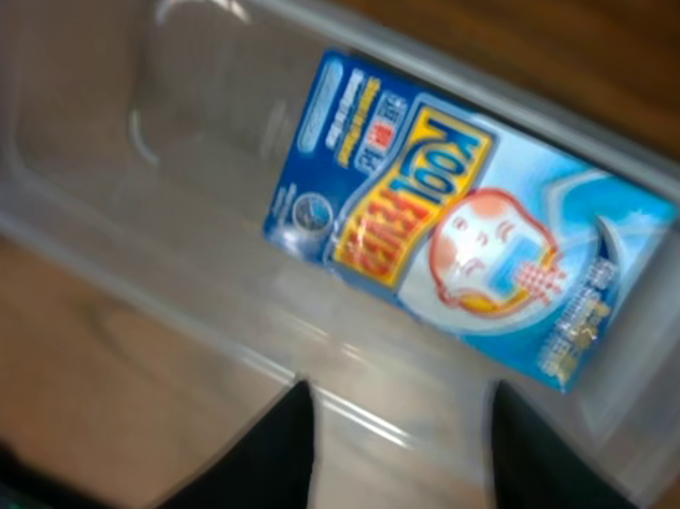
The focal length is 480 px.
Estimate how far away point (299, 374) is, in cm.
30.6
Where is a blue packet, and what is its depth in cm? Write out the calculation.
Location: (454, 214)
Edge pixels: (295, 141), (622, 300)
Apparent span = √((622 − 295)² + (300 − 141)²) = 364 px
Actual span ≈ 17.0 cm
Distance = focal length × actual span ÷ apparent span = 480 × 17.0 ÷ 364 = 22.4 cm
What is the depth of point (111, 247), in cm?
30.8
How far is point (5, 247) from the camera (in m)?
0.325
